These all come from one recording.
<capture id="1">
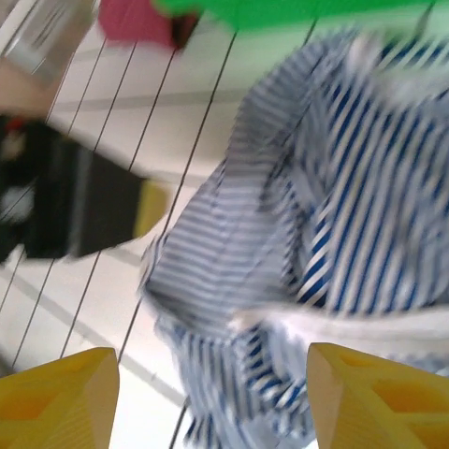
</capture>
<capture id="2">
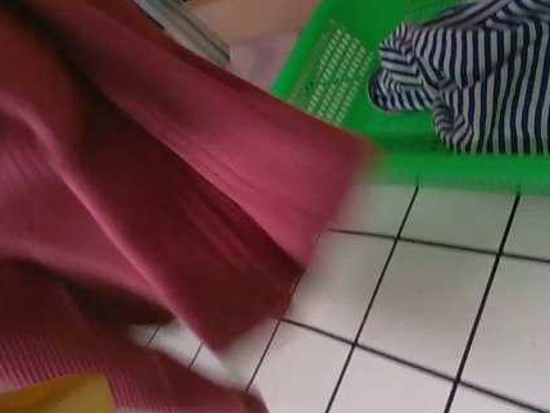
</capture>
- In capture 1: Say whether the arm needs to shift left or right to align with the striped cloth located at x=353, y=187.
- right
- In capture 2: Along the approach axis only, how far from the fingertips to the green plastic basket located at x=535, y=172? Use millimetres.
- 205 mm
